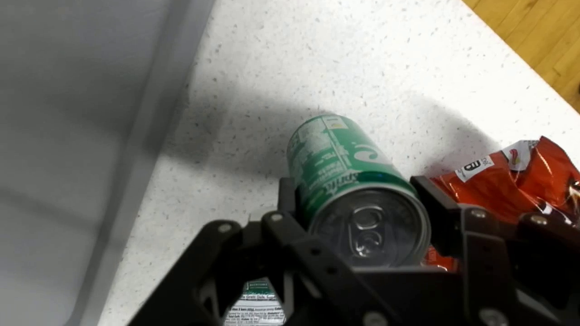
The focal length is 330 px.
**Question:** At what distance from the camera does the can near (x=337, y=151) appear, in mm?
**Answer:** 157 mm from the camera.

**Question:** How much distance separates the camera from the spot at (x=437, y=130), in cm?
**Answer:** 24.5 cm from the camera.

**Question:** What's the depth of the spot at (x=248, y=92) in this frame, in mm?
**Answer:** About 213 mm from the camera.

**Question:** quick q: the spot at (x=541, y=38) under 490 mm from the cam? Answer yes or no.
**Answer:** No

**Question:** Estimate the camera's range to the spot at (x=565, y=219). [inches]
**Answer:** It's about 7.8 in away.

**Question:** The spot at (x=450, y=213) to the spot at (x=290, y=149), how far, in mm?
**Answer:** Close to 97 mm.

